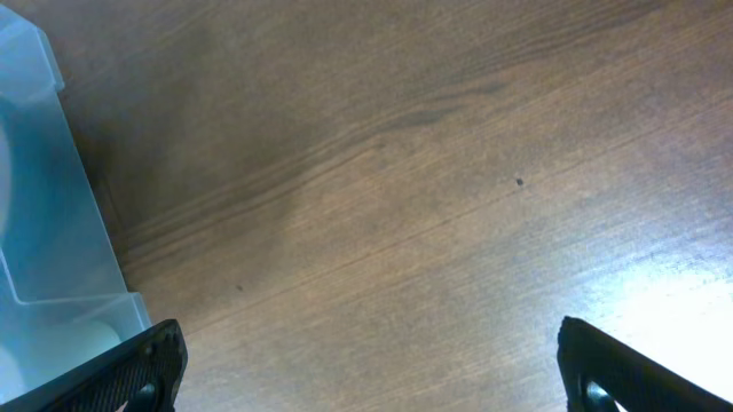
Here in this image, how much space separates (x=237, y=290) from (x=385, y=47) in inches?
9.00

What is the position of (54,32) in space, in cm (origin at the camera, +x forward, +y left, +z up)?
(35.0, 29.3, 16.4)

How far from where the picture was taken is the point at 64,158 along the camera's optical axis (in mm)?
326

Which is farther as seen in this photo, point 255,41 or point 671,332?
point 255,41

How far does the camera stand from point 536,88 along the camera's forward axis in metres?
0.272

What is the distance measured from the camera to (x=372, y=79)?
0.293 meters

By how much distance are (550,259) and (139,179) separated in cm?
34.1

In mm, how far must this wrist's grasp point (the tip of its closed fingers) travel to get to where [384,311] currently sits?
193

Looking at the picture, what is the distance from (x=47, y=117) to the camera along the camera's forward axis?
1.096ft

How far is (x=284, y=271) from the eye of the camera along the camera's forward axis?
11.69 inches

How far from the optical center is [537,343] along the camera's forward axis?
26.2 cm

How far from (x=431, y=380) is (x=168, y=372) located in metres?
0.226

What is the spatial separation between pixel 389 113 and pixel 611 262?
0.191 m

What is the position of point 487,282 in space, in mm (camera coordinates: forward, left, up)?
(270, -90, -56)

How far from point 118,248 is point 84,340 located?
0.277ft

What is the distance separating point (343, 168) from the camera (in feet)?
0.963

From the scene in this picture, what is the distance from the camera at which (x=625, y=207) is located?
0.257 meters

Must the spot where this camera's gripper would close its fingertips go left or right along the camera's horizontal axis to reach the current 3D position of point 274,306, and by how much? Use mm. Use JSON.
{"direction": "left", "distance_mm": 71}

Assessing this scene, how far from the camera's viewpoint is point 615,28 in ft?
0.869

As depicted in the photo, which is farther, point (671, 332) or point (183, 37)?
point (183, 37)

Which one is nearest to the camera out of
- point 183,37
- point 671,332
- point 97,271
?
point 671,332

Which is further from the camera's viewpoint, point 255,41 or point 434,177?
point 255,41

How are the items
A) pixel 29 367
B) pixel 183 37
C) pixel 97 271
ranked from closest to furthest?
pixel 29 367, pixel 97 271, pixel 183 37

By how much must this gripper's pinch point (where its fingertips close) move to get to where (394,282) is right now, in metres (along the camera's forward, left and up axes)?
(0.187, -0.024, -0.023)

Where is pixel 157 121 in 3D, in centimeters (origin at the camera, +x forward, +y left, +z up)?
(32.5, 18.1, 7.3)

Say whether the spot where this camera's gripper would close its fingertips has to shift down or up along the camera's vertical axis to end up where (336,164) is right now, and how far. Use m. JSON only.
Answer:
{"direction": "up", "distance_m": 0.067}

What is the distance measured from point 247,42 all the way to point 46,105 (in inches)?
7.87
